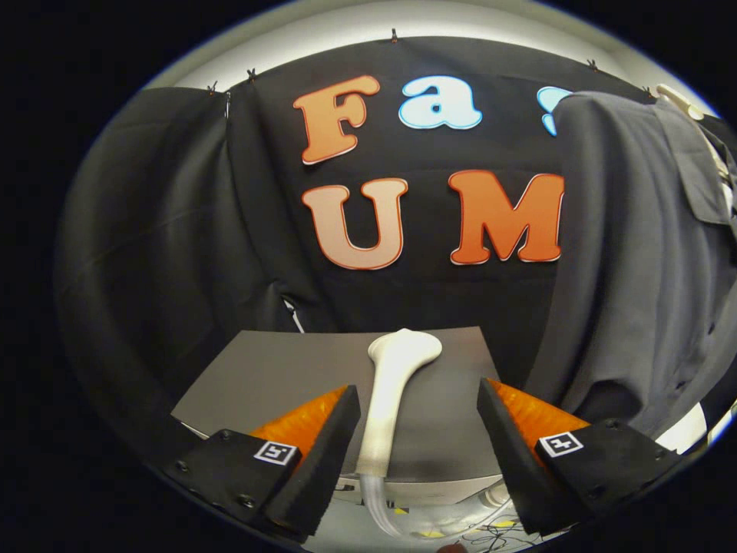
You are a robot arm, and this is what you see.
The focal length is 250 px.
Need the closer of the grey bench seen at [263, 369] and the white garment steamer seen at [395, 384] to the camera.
the white garment steamer
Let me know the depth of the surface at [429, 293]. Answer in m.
0.900 metres
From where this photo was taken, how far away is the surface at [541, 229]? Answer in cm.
67.5 centimetres
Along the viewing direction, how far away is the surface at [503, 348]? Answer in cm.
89.1 centimetres
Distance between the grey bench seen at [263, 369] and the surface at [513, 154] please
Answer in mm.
922 millimetres
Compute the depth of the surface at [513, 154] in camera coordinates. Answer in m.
0.612 metres
